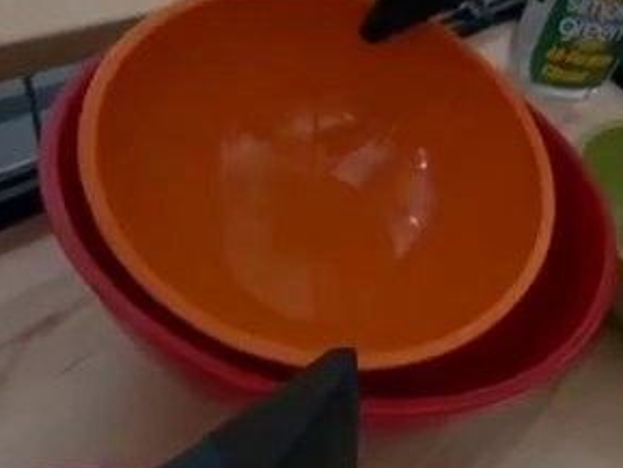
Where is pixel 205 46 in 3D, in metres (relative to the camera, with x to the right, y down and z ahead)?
(-0.050, -0.093, 0.367)

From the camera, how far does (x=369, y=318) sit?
36.1 cm

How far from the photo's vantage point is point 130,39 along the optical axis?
0.333 meters

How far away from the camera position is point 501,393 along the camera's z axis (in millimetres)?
248

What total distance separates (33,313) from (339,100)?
193 mm

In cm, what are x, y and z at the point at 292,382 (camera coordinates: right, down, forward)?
(-0.2, 2.0, 9.3)

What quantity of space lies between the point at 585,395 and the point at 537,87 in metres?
0.331

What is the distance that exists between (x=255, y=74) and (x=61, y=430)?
19.9cm

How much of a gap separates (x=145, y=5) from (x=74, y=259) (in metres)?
0.302

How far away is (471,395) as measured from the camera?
0.246 m

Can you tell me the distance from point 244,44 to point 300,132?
0.056 meters

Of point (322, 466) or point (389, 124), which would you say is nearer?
point (322, 466)

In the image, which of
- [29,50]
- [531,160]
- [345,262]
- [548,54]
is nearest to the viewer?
[531,160]

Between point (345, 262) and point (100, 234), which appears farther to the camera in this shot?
point (345, 262)

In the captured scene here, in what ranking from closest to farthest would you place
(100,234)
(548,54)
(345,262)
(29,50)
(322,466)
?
(322,466) < (100,234) < (345,262) < (29,50) < (548,54)

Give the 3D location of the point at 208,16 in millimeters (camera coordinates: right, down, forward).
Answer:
(-48, -106, 361)

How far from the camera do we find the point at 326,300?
1.215ft

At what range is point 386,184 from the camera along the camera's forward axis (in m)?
0.405

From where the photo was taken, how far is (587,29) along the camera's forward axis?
0.575m

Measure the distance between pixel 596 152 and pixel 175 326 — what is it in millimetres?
314

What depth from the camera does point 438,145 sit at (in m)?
0.397

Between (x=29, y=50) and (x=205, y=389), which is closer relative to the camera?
(x=205, y=389)

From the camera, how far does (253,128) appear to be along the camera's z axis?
394mm
